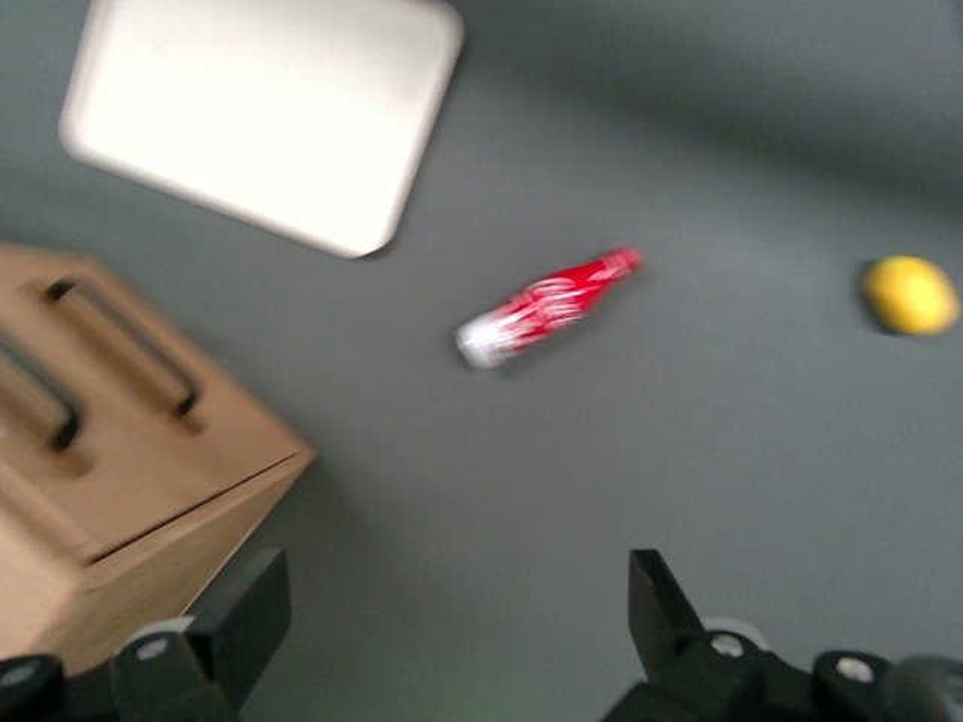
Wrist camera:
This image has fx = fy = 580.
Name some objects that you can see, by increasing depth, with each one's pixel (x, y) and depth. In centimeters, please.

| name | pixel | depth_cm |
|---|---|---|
| wooden box | [133, 465] | 42.1 |
| yellow ball | [909, 295] | 56.4 |
| red bottle | [552, 303] | 57.7 |
| white tray | [307, 121] | 61.4 |

